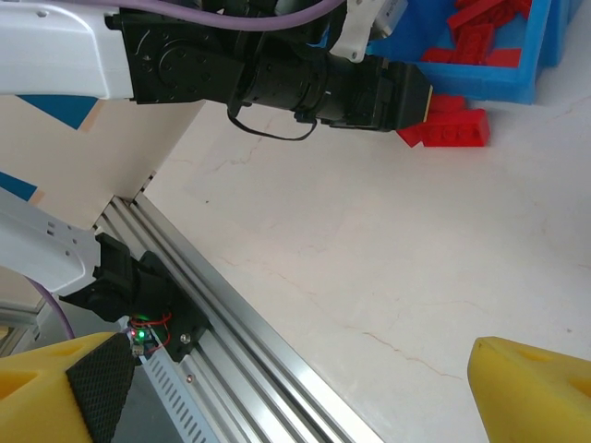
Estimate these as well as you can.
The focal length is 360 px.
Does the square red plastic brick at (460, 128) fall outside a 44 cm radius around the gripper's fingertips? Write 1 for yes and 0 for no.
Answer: 0
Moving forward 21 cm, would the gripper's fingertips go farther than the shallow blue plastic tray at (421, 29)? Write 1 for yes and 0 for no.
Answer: 0
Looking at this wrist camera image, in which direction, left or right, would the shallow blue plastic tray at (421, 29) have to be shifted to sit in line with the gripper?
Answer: left
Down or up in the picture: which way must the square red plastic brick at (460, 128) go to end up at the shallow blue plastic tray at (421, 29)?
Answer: up
